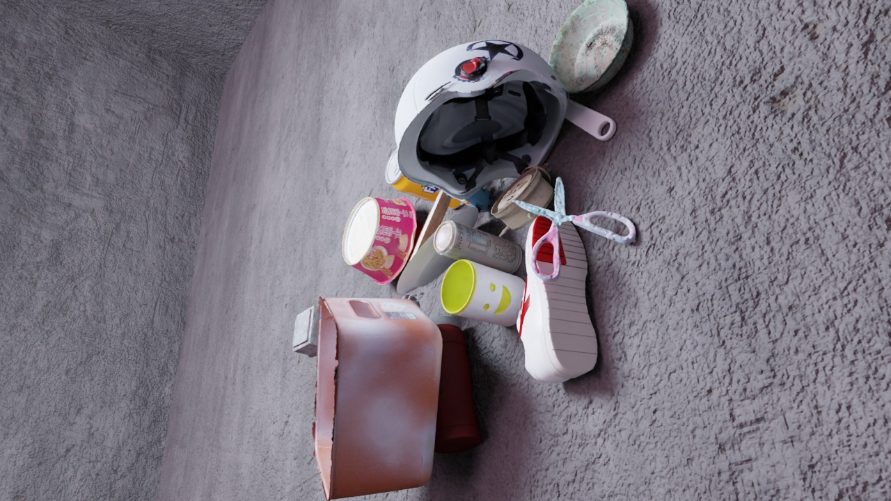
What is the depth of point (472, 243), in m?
0.943
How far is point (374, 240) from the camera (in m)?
1.204
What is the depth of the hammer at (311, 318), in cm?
114.2
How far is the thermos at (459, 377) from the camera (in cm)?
98.4
